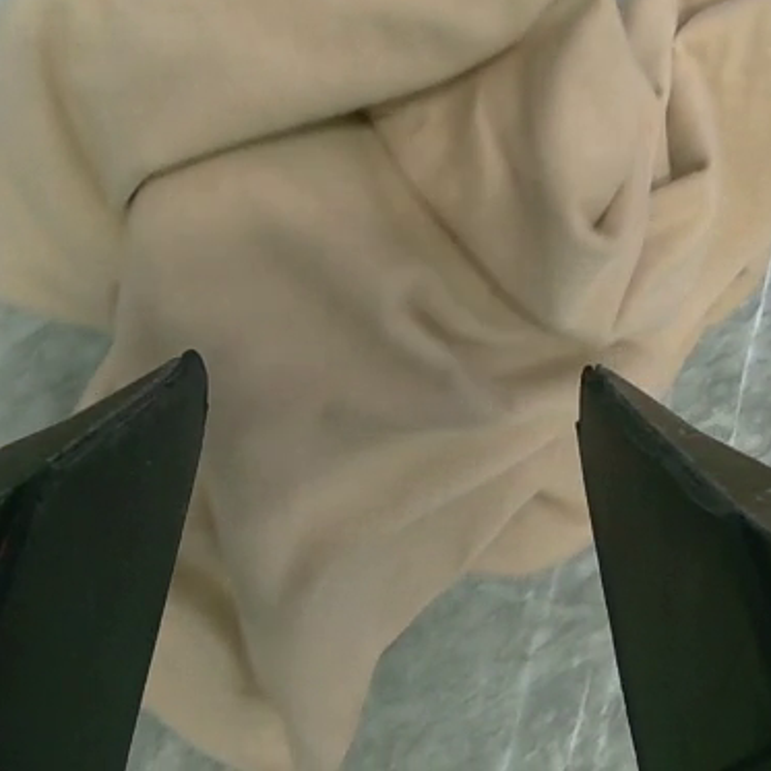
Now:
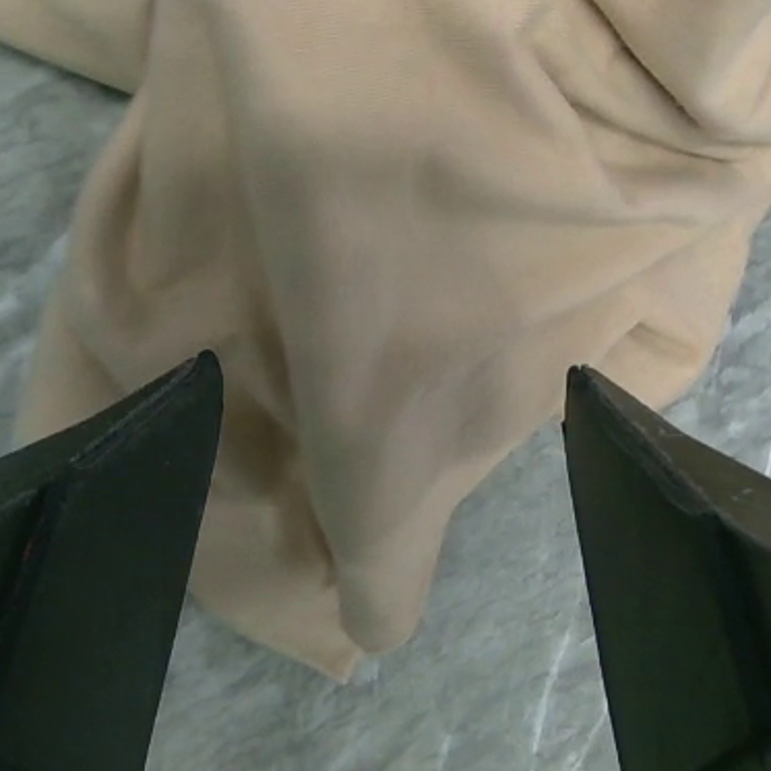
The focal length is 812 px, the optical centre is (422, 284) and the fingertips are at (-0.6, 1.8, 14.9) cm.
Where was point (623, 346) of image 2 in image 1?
[527, 509]
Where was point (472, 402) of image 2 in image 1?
[391, 563]
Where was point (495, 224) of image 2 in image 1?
[394, 431]
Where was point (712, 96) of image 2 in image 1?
[566, 323]
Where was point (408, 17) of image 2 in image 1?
[313, 289]
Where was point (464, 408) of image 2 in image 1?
[384, 568]
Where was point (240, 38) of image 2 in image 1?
[182, 310]
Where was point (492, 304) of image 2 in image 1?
[402, 491]
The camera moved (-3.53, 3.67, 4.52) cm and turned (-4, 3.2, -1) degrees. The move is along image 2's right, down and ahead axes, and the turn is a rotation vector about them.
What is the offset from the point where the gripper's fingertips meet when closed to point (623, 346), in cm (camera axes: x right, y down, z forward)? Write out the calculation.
Match in image 1: (527, 509)
Lens distortion: small
Corrected for the turn = (527, 509) rotated by (4, -3.2, 1) degrees = (476, 449)
Parallax in x = 476 − 623 = -147 px
Pixels from centre = 476 − 422 = 54 px
Depth = (focal length × move right − pixels from centre × move ahead) ÷ parallax = (812 × (-3.53) − 54 × 4.52) ÷ (-147) = (-2866.36 − 244.08) ÷ (-147) = -3110.44 ÷ (-147) = 21.2 cm
Right of the camera = (x − centre x) × depth ÷ focal length = (623 − 422) × 21.2 ÷ 812 = 5.2 cm
Down from the camera = (y − centre y) × depth ÷ focal length = (346 − 284) × 21.2 ÷ 812 = 1.6 cm
Offset = (right, down, depth) − fingertips = (5.2, 1.6, 21.2) − (-0.6, 1.8, 14.9) = (5.8, -0.2, 6.3) cm
Between the fingers? no
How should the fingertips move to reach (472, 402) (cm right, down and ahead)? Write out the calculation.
Match in image 1: (391, 563)
Lens distortion: small
Corrected for the turn = (391, 563) rotated by (4, -3.2, 1) degrees = (342, 501)
Parallax in x = 342 − 472 = -130 px
Pixels from centre = 342 − 422 = -80 px
Depth = (focal length × move right − pixels from centre × move ahead) ÷ parallax = (812 × (-3.53) − (-80) × 4.52) ÷ (-130) = (-2866.36 − (-361.6)) ÷ (-130) = -2504.76 ÷ (-130) = 19.3 cm
Right of the camera = (x − centre x) × depth ÷ focal length = (472 − 422) × 19.3 ÷ 812 = 1.2 cm
Down from the camera = (y − centre y) × depth ÷ focal length = (402 − 284) × 19.3 ÷ 812 = 2.8 cm
Offset = (right, down, depth) − fingertips = (1.2, 2.8, 19.3) − (-0.6, 1.8, 14.9) = (1.8, 1.0, 4.4) cm
Between the fingers? no
